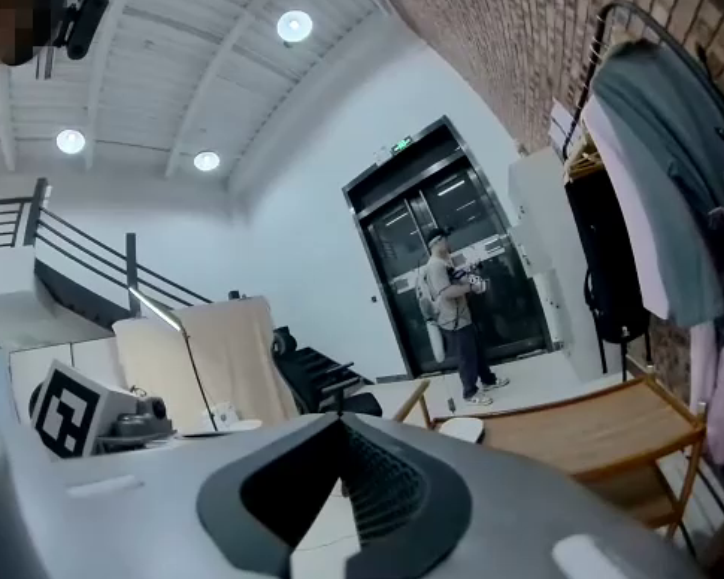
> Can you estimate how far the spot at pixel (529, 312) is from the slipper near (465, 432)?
Around 259.6 cm, point to point.
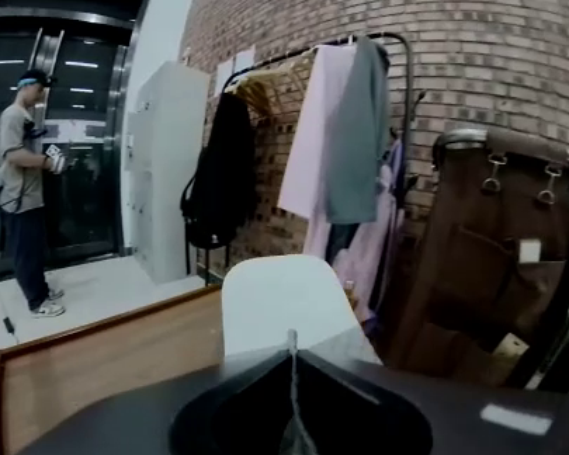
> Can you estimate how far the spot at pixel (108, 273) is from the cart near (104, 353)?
Around 214.3 cm, point to point.
